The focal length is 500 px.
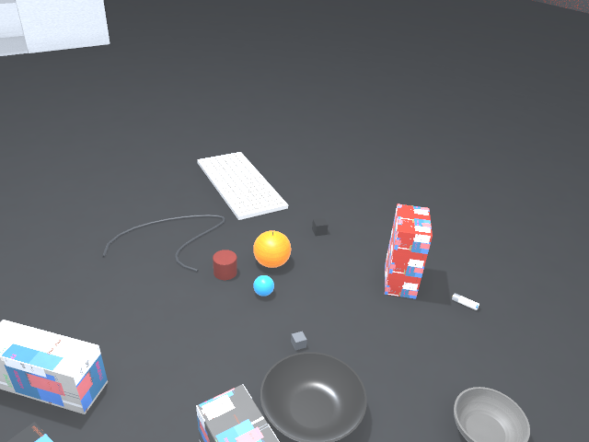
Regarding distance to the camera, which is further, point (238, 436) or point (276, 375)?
point (276, 375)

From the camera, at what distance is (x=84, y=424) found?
725 millimetres

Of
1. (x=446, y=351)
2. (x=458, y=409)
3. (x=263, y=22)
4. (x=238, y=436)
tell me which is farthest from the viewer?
(x=263, y=22)

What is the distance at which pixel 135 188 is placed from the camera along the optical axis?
1.261 meters

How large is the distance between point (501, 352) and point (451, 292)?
159mm

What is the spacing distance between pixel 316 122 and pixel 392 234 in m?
0.766

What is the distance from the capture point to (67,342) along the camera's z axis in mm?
738

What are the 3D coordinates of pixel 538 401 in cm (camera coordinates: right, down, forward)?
(39.2, 28.9, 80.1)

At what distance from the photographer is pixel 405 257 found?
92.9 centimetres

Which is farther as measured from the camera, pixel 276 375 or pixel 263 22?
pixel 263 22

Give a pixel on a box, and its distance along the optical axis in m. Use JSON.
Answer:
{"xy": [408, 250], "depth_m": 0.919}

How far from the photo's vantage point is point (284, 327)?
901mm

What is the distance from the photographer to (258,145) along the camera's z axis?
149.4 centimetres

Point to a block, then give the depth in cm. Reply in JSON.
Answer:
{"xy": [298, 341], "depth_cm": 84.9}

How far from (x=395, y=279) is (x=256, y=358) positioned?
310 mm

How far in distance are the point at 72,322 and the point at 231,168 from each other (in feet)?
1.975

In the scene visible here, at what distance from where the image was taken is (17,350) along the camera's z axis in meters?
0.720

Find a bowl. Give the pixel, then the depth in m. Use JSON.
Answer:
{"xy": [313, 397], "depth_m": 0.779}

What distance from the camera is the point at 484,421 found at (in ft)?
2.495

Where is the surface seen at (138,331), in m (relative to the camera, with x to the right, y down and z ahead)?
(-0.273, 0.194, 0.874)
